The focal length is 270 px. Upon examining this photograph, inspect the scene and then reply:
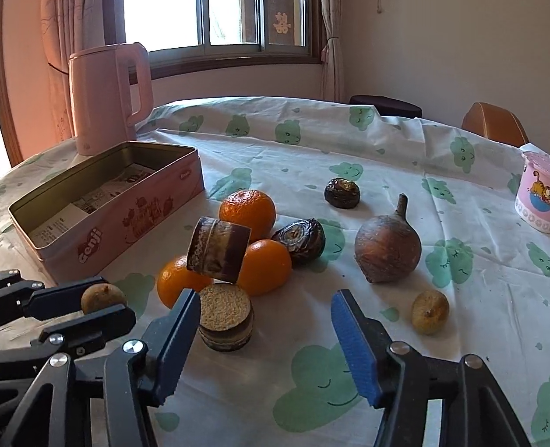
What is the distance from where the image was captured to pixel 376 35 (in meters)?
1.863

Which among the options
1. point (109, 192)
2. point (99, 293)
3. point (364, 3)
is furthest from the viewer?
point (364, 3)

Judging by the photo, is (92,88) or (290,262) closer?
(290,262)

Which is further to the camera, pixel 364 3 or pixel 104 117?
pixel 364 3

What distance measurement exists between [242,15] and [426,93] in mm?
1628

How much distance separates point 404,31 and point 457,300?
252.3 cm

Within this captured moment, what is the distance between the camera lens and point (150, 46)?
106.4 cm

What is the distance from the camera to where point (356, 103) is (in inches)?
72.58

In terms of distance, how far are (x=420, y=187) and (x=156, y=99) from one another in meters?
1.286

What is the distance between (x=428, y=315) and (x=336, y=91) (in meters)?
2.391

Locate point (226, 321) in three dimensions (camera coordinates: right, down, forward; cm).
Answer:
(-2.4, 4.9, 12.8)

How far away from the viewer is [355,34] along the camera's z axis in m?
1.973

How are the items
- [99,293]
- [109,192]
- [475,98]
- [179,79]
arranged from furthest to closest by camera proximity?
[475,98]
[179,79]
[109,192]
[99,293]

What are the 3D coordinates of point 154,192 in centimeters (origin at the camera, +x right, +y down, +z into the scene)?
(-11.1, -2.8, 22.9)

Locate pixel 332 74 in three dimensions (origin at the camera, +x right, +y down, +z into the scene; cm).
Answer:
(50.9, -129.4, 205.2)

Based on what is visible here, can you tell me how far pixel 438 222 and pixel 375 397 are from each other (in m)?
0.230

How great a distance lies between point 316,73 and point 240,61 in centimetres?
89.4

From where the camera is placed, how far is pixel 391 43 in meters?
1.831

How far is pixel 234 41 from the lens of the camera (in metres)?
1.485

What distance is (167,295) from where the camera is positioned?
0.489 ft

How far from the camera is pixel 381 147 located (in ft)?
1.202

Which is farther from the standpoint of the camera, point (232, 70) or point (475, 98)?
point (475, 98)

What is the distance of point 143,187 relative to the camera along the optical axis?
0.216 meters
